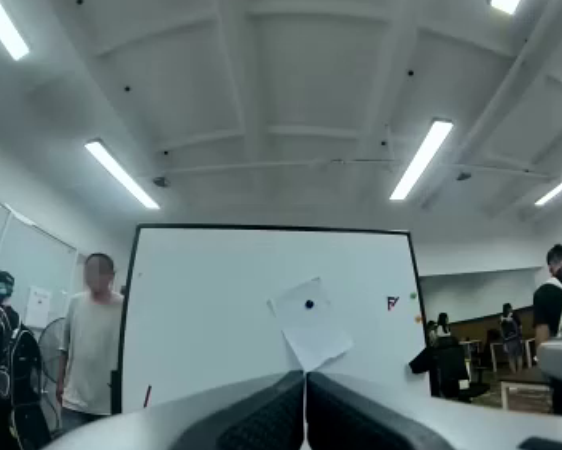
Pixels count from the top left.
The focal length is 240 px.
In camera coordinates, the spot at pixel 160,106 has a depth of 2.8 m.
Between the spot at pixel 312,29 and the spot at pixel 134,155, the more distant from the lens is the spot at pixel 134,155.
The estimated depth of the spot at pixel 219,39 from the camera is 2.1 m.
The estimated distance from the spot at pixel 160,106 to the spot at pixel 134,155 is 0.9 m.
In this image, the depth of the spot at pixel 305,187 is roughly 4.4 m.
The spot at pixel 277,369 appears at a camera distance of 0.8 m.
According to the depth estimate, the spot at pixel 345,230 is 1.0 m from the camera.
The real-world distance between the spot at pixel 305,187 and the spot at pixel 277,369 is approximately 3.8 m.
